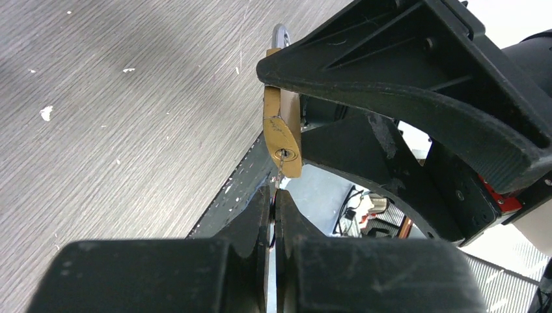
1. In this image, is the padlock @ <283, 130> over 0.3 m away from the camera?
no
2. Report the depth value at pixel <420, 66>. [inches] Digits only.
4.5
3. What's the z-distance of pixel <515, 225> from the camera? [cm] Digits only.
13.2
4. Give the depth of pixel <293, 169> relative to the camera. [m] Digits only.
0.181
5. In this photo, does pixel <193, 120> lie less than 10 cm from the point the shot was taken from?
no
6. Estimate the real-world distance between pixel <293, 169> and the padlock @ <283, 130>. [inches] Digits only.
1.7
